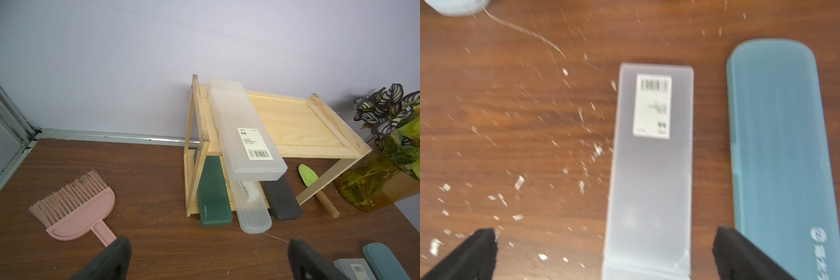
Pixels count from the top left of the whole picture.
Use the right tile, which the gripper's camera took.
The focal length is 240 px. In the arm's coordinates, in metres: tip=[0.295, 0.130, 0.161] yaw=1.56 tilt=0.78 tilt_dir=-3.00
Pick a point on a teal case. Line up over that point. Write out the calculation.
Teal case: at (782, 158)
Going straight down, the gripper lands at: (617, 212)
Error right in the image ≈ 0.146 m
Error up in the image ≈ 0.044 m
Image right, in the arm's axes = (cos(yaw), sin(yaw)) = (cos(1.56), sin(1.56)) = (0.011, 1.000)
Image up, in the arm's axes = (-sin(yaw), cos(yaw)) = (-1.000, 0.011)
Move = error right · image right + error up · image up = 0.146 · (0.011, 1.000) + 0.044 · (-1.000, 0.011) = (-0.042, 0.146) m
New position = tip + move = (0.295, 0.130) + (-0.042, 0.146) = (0.253, 0.276) m
Distance to move = √((-0.042)² + 0.146²) = 0.152 m
Lined up already (within 0.02 m)? 0.152 ≥ 0.02, so no
